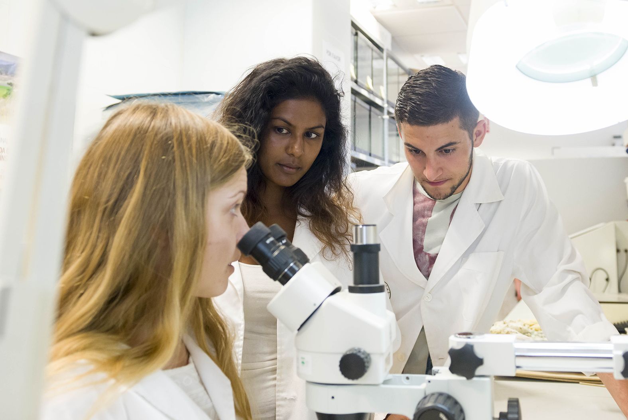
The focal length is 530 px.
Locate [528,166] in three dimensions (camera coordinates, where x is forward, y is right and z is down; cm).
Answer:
(159, 64, -13)

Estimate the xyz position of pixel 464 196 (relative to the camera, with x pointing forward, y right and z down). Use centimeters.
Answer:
(156, 44, -4)

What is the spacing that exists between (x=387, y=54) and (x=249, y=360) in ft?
10.00

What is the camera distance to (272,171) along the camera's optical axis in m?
1.34

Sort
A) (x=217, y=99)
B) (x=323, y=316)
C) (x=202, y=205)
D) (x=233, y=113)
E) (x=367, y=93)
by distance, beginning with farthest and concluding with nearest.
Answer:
(x=367, y=93)
(x=217, y=99)
(x=233, y=113)
(x=202, y=205)
(x=323, y=316)

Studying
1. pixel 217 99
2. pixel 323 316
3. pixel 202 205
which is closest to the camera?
pixel 323 316

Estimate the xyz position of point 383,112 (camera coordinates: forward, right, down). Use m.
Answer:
(3.63, 0.48, -0.66)

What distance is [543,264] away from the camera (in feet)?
4.77

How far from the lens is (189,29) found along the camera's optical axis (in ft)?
7.95

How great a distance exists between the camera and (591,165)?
3.62 meters

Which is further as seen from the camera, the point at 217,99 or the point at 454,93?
the point at 217,99

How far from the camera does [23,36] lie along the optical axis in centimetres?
29

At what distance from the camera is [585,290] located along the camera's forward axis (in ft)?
4.46

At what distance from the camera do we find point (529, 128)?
753 mm

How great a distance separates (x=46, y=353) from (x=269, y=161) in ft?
3.49

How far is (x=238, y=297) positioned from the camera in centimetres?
121

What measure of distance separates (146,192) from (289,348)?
23.0 inches

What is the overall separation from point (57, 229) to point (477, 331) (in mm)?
1447

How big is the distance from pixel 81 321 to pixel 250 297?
1.78 feet

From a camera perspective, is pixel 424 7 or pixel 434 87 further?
pixel 424 7

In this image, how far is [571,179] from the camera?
3.67 metres

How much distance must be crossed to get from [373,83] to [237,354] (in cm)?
267

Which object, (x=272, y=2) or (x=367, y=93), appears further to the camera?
(x=367, y=93)
